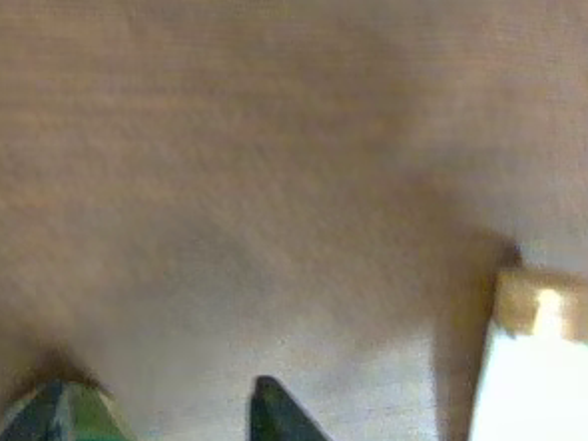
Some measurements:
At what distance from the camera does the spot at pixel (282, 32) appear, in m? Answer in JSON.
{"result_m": 0.315}
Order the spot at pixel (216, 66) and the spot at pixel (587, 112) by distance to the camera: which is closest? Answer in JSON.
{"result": "spot at pixel (216, 66)"}
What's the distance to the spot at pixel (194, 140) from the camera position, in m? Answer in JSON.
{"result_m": 0.300}
